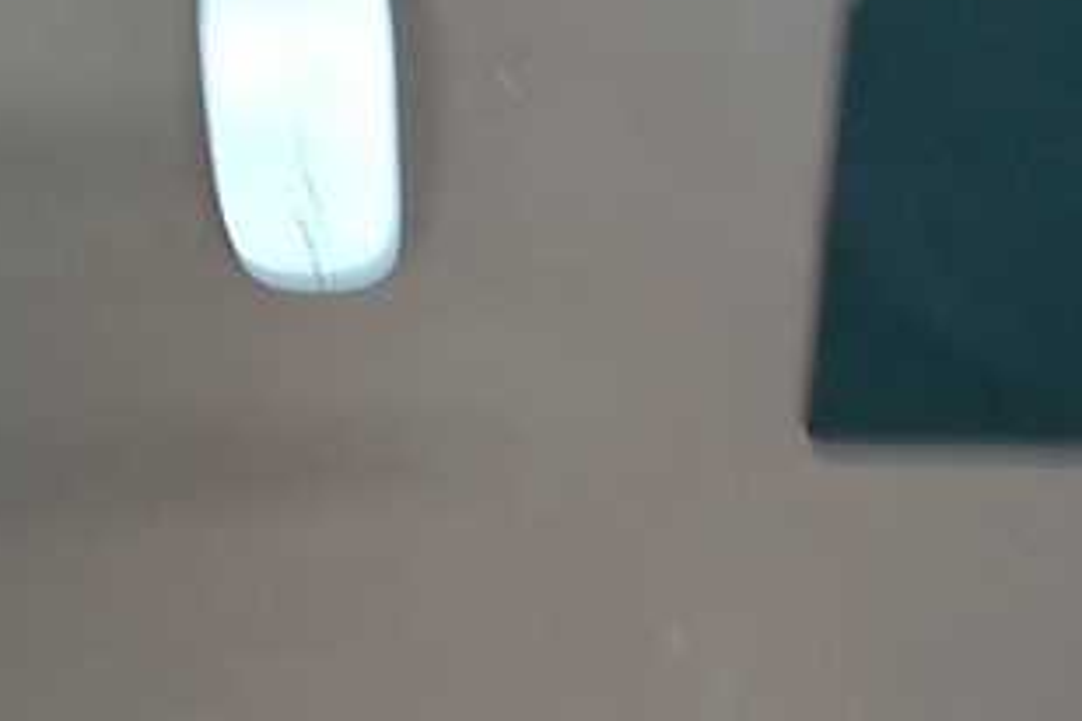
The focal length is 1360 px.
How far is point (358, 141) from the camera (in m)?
0.437
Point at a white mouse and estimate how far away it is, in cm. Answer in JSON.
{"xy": [292, 1], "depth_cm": 42.1}
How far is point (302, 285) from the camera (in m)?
0.460
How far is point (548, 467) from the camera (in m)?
0.485
